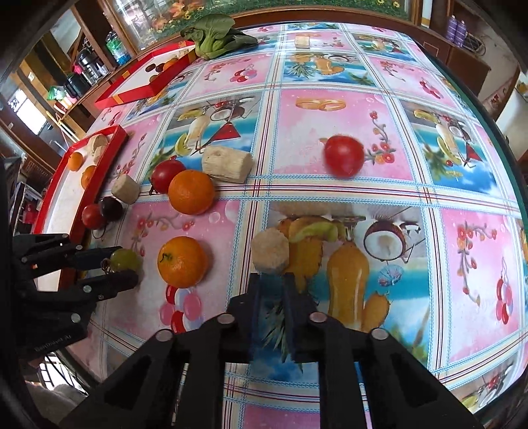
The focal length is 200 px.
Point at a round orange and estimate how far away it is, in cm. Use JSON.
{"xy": [182, 259], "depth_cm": 11.6}
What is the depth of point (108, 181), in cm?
20.9
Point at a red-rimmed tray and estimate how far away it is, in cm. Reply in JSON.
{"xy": [149, 91], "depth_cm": 26.3}
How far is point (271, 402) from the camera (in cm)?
9.5
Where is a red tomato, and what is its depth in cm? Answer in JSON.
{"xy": [343, 155], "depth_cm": 13.0}
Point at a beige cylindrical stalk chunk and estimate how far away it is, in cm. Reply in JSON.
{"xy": [226, 164], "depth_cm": 14.1}
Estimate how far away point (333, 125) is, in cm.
17.1
